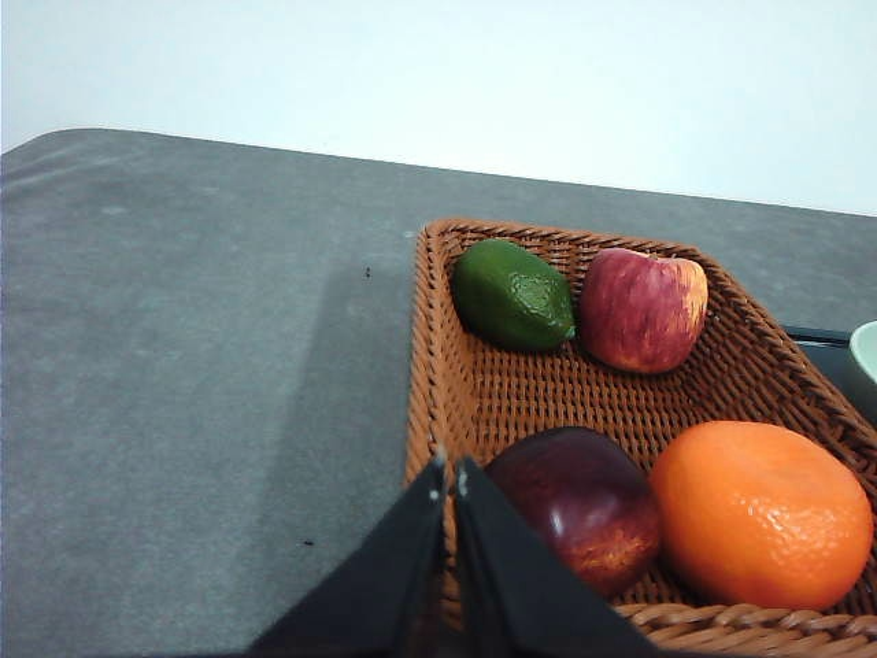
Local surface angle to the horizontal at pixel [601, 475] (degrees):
12
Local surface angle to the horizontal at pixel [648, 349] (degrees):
86
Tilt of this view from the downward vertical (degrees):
59
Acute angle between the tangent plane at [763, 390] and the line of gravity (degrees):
24
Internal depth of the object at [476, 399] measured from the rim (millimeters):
56
